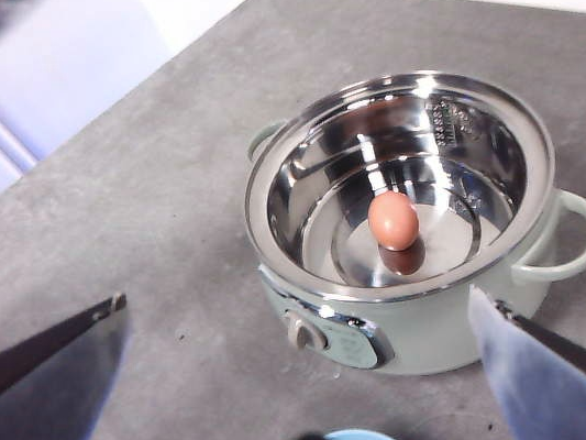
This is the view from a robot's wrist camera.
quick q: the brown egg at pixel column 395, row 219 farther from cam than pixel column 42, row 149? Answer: nope
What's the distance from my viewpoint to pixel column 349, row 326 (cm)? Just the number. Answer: 33.4
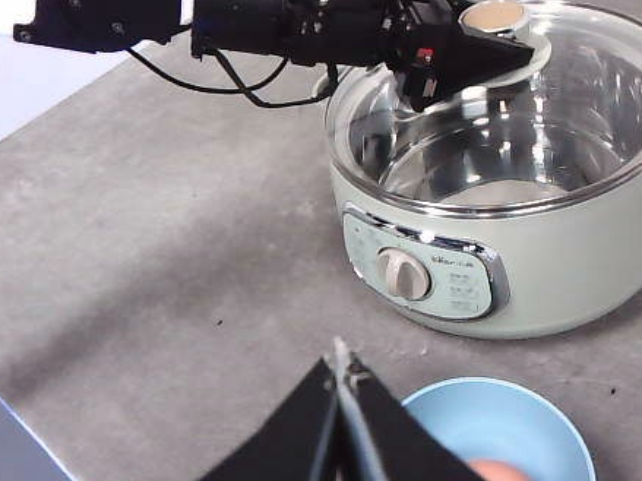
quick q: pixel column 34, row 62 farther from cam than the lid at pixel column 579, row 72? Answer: yep
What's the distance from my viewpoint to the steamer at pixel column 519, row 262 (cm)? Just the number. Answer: 38.6
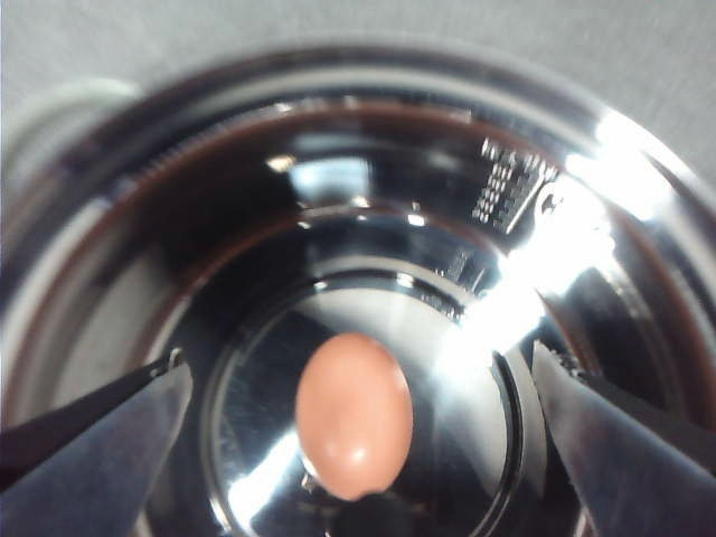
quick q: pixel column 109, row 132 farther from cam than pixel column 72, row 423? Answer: yep
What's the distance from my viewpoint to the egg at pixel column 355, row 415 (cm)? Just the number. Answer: 16.9
